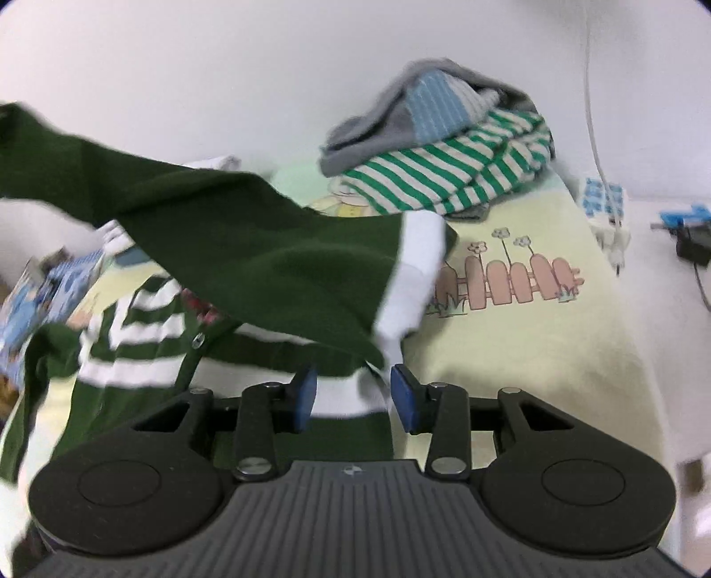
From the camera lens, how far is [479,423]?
0.08 metres

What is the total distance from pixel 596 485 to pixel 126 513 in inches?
3.23

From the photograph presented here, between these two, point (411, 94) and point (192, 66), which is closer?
point (411, 94)

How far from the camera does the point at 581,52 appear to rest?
330 millimetres

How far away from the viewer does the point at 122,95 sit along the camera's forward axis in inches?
18.76

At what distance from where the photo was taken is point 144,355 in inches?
11.18

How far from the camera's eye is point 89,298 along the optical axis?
472 millimetres

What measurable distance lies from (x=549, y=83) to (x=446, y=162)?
30.0 cm

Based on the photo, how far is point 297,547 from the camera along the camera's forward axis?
36 millimetres

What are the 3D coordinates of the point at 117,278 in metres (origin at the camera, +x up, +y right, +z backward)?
(0.022, -0.433, -0.479)

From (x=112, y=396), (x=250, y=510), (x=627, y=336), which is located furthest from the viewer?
(x=112, y=396)

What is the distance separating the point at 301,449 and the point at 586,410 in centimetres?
16.9

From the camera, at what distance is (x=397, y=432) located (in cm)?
17.6

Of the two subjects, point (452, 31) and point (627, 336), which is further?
point (452, 31)

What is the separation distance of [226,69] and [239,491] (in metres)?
0.62

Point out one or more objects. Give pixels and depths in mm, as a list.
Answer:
- pale yellow sheet [533, 356]: 184 mm

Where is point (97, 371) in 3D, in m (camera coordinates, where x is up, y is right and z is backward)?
(-0.091, -0.297, -0.281)

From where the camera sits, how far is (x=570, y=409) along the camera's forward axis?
150 mm
